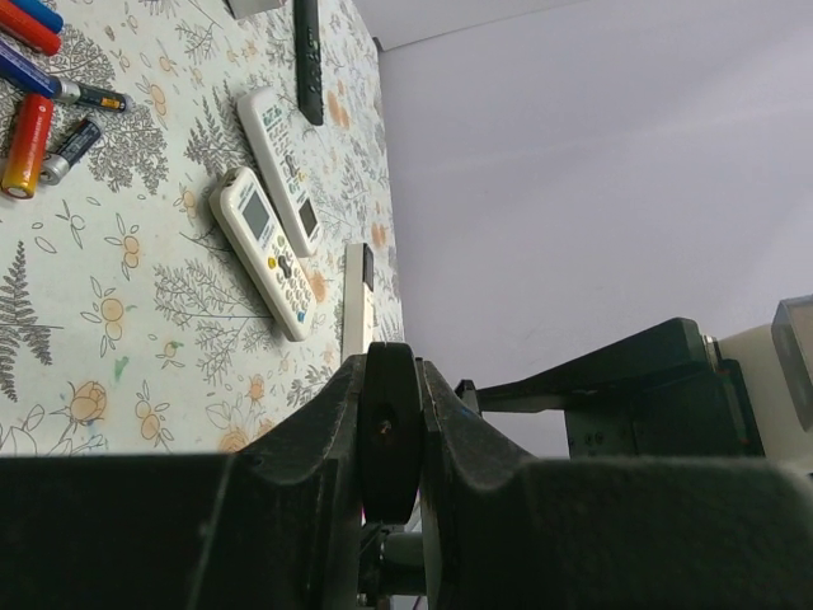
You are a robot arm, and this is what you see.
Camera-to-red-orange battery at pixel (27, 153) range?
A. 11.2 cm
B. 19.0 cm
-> B. 19.0 cm
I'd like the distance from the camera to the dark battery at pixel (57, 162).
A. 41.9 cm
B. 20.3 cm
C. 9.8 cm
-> B. 20.3 cm
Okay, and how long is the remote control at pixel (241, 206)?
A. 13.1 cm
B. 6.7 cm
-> A. 13.1 cm
